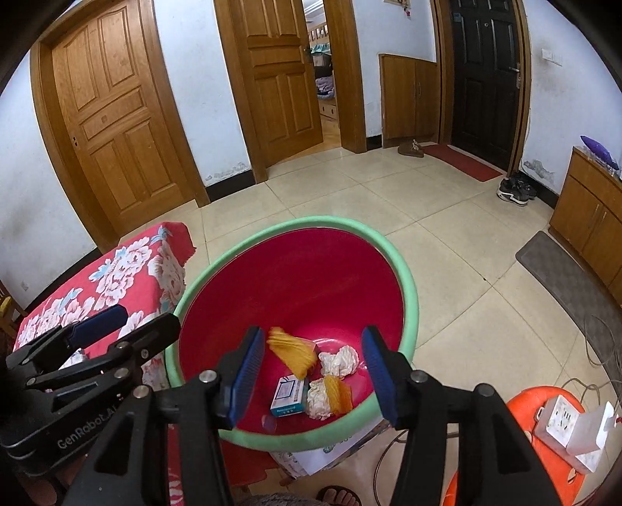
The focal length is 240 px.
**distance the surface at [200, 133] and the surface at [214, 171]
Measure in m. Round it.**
0.3 m.

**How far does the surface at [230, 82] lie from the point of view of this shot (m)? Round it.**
1.1 m.

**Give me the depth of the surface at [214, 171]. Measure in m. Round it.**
1.4 m.

